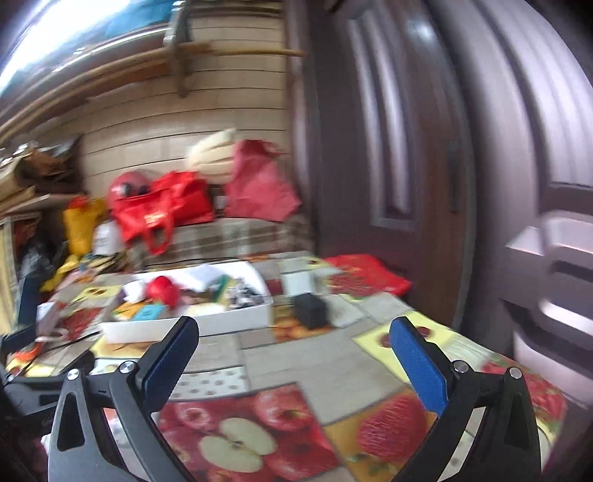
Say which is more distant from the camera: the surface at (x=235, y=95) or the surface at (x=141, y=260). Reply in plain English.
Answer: From the camera's viewpoint, the farther of the surface at (x=235, y=95) and the surface at (x=141, y=260) is the surface at (x=235, y=95).
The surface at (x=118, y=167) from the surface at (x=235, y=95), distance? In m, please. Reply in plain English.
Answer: The Euclidean distance from the surface at (x=118, y=167) to the surface at (x=235, y=95) measures 0.740 meters.
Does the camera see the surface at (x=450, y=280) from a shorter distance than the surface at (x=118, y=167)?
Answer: yes
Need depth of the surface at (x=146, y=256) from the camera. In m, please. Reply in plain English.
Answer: By my estimate, the surface at (x=146, y=256) is 0.748 meters from the camera.
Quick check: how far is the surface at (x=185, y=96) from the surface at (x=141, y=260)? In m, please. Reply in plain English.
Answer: In the real scene, the surface at (x=185, y=96) and the surface at (x=141, y=260) are separated by 0.886 meters, point to point.
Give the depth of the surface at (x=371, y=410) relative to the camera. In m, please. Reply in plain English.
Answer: From where the picture was taken, the surface at (x=371, y=410) is about 0.174 meters away.
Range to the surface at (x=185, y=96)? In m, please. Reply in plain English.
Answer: From the lens, the surface at (x=185, y=96) is about 0.927 meters away.
